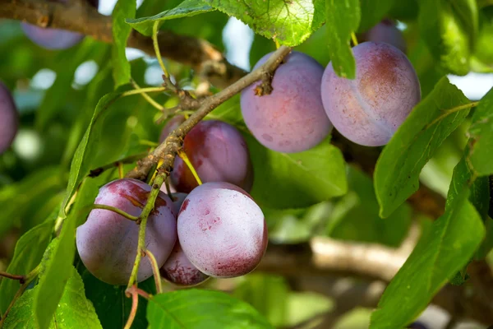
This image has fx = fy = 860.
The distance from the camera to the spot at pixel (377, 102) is 37.6 centimetres.
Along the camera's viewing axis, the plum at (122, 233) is 36.9 centimetres out.
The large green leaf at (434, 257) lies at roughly 31.7 centimetres from the camera.
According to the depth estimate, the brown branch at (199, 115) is 39.3 centimetres from the camera.
